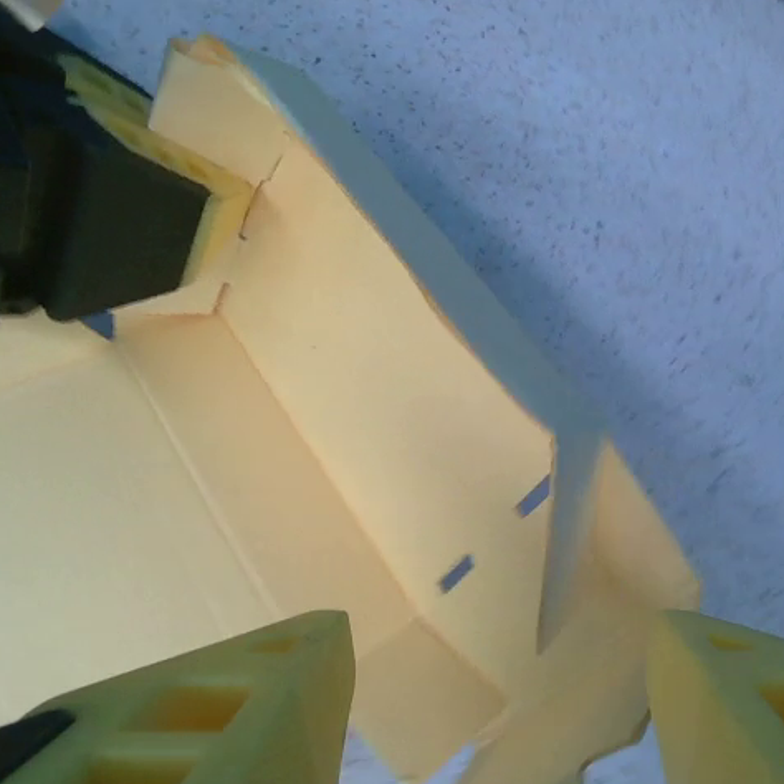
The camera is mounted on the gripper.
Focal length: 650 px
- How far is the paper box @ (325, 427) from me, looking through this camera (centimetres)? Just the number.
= 22.8
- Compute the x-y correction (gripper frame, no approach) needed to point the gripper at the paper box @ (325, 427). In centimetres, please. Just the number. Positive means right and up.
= -6.0, -3.7
